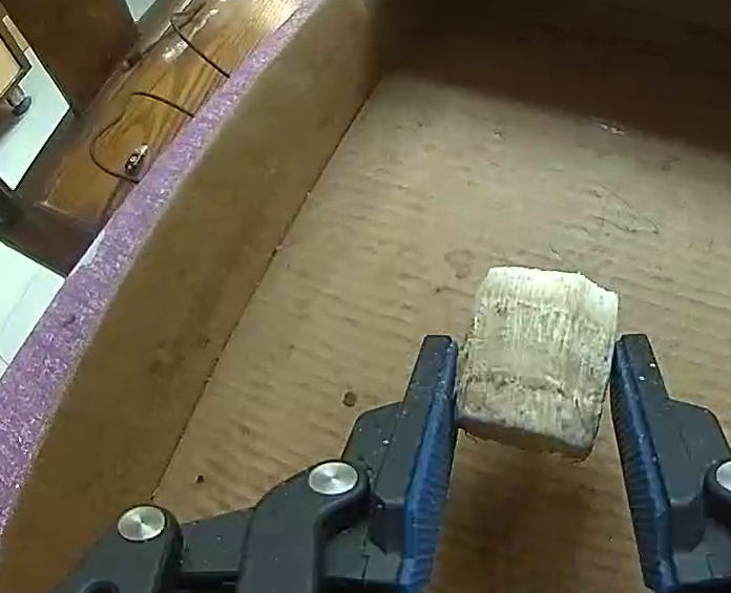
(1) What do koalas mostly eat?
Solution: Eucalyptus leaves
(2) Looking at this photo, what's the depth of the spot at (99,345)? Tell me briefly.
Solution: It's about 137 mm away.
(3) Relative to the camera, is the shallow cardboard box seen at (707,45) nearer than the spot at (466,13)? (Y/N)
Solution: Y
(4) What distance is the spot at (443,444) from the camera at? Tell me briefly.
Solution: Looks like 102 mm.
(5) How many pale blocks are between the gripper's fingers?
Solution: There is one pale block between the fingers.
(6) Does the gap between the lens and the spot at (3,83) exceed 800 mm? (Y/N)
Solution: Y
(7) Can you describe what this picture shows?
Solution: A black and blue gripper holds a pale, rough block above the bottom of a cardboard box with a purple rim, with wooden furniture and a cable off to the side.
